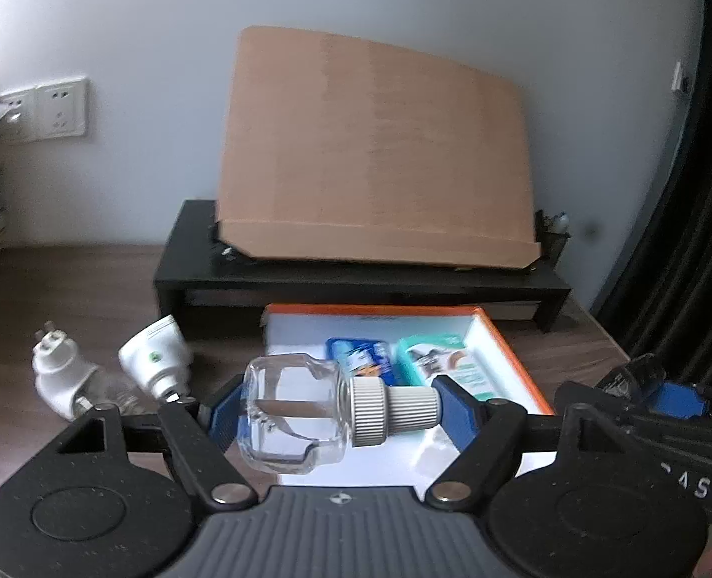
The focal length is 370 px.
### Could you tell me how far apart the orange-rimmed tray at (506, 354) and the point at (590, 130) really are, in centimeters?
about 51 cm

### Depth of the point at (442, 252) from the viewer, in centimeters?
about 39 cm

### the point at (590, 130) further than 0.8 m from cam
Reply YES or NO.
NO

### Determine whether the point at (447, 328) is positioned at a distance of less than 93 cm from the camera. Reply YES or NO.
YES

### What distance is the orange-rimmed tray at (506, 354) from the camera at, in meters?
about 0.35 m

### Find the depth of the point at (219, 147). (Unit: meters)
about 0.45 m

